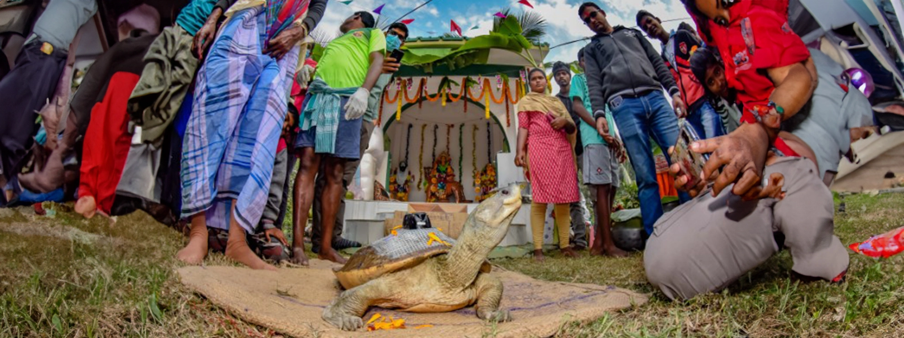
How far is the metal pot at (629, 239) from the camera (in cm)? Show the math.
Opposite edges: (612, 236), (646, 237)
Actual size ~ 24.9 cm
Size in pixels = sqrt((646 - 612)**2 + (237 - 236)**2) = 34 px
Focal length ~ 510 px
Depth = focal length * actual size / size in pixels = 510 * 24.9 / 34 = 373.5 cm
